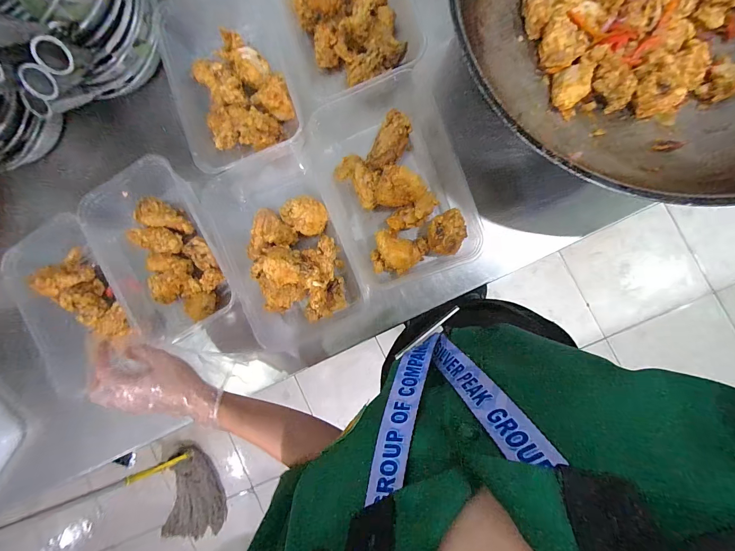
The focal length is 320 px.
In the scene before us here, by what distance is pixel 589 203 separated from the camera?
0.404m

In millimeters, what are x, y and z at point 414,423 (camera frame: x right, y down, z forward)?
(29, 94, 201)

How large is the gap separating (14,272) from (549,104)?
0.854 metres

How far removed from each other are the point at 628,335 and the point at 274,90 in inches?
57.60

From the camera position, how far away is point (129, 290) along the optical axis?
1.579 feet

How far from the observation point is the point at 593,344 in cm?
127.7

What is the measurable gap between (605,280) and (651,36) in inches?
43.98

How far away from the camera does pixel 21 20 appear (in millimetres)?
343

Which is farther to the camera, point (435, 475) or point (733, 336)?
point (733, 336)

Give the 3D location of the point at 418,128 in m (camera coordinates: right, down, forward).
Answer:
(0.072, -0.205, 0.445)

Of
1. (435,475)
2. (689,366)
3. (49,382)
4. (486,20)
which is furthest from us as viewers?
(689,366)

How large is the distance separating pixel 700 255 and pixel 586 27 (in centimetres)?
141.6

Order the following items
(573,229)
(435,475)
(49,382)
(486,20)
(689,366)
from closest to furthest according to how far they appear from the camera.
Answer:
(435,475), (486,20), (573,229), (49,382), (689,366)

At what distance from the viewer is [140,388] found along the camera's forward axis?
33.7 centimetres

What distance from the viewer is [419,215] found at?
0.409 m

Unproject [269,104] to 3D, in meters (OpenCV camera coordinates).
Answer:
(-0.135, -0.235, 0.438)

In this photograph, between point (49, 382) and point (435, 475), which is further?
point (49, 382)

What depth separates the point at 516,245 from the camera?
1.411 ft

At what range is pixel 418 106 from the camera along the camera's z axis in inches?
17.37

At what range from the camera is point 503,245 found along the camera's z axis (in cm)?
43.1

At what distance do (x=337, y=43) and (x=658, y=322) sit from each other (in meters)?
1.491

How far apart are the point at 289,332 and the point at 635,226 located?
1.377 meters
